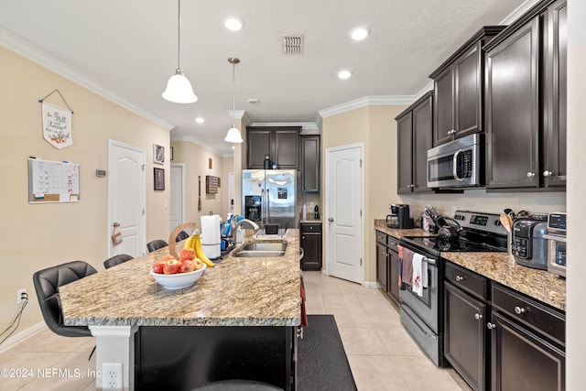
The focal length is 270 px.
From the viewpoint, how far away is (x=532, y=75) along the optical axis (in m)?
1.55

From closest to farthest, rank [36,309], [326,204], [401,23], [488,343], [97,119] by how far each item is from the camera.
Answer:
[488,343]
[401,23]
[36,309]
[97,119]
[326,204]

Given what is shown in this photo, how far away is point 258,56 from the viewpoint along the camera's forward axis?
2.68 meters

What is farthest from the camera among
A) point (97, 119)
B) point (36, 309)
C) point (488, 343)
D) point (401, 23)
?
point (97, 119)

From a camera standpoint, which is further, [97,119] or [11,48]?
[97,119]

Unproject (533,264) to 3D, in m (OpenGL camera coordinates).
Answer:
(1.35, -0.39, -1.50)

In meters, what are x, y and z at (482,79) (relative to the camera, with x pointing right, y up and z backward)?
(1.40, 0.86, -1.99)

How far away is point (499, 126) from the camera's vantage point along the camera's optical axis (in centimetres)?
183

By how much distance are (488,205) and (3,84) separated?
436cm

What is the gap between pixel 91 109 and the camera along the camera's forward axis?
3.28 metres

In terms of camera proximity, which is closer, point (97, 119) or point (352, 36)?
point (352, 36)

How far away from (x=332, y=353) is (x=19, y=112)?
3.46 m

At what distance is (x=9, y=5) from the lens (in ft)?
6.37

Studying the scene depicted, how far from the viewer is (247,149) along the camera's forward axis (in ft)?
16.2

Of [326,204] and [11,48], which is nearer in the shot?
[11,48]

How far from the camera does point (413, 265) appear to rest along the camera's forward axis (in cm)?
226

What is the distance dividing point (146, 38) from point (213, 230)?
1.85 m

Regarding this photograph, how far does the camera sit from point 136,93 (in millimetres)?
3656

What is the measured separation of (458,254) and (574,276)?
139cm

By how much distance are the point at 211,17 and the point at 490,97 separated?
85.0 inches

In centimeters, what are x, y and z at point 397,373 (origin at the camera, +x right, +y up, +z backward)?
(79, -134, -202)

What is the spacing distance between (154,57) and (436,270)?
126 inches

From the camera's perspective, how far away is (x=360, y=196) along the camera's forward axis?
3.93m
